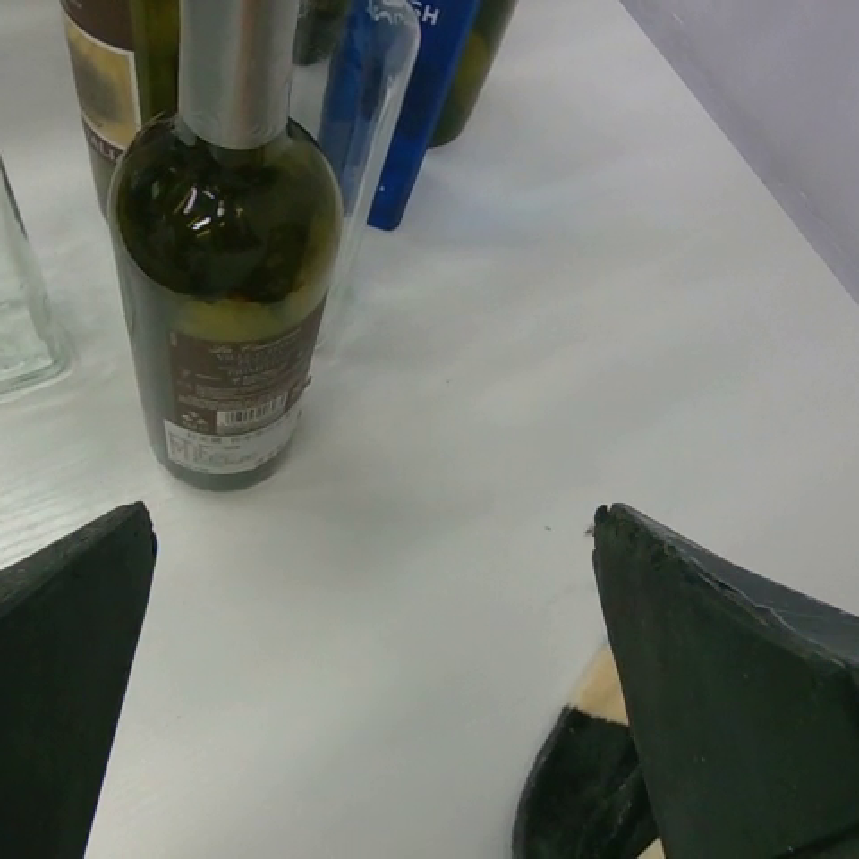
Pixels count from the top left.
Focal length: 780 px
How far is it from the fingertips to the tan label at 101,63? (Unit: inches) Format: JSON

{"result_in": 11}

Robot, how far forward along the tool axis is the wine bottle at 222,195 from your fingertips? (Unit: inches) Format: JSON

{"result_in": 4}

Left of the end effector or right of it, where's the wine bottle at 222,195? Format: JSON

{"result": "left"}

